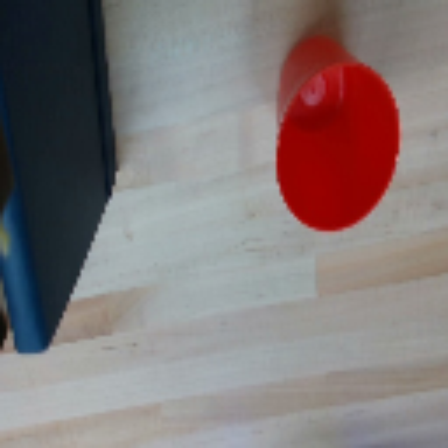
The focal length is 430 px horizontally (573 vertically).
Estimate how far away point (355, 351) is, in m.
0.434
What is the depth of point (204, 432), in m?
0.469
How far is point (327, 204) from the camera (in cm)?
30.8
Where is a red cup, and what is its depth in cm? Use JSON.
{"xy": [341, 145], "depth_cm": 33.7}
